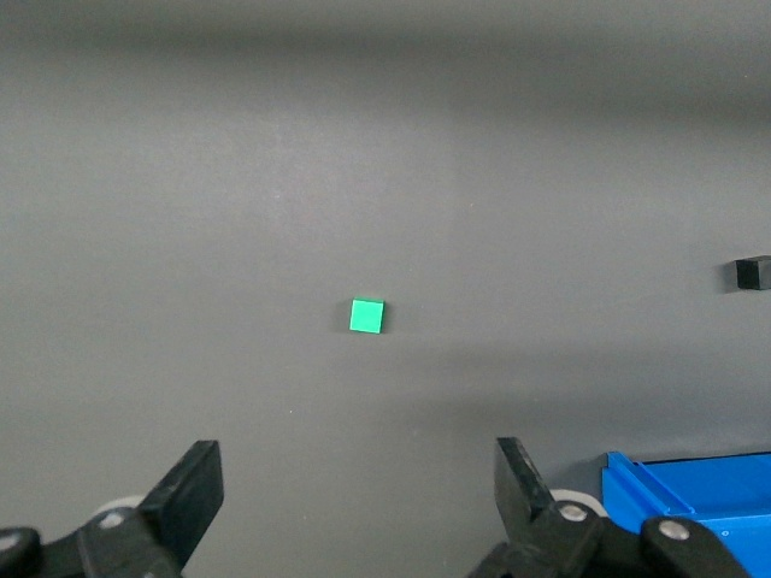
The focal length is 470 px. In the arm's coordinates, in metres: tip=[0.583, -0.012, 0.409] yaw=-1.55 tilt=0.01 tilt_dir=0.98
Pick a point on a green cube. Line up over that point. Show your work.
Green cube: at (366, 316)
Where the gripper would land: (385, 317)
Offset right in the picture ≈ -0.021 m
Offset up in the picture ≈ 0.004 m
Picture right, in the arm's axes = (cos(yaw), sin(yaw)) = (cos(-1.55), sin(-1.55)) = (0.021, -1.000)
Picture up, in the arm's axes = (-sin(yaw), cos(yaw)) = (1.000, 0.021)
Move = offset right * picture right + offset up * picture up = -0.021 * (0.021, -1.000) + 0.004 * (1.000, 0.021) = (0.004, 0.021) m
Goal = tip + move = (0.583, -0.012) + (0.004, 0.021) = (0.587, 0.009) m
Distance to move = sqrt(0.004^2 + 0.021^2) = 0.021 m
Lined up before moving (within 0.02 m)? 0.021 >= 0.02, so no
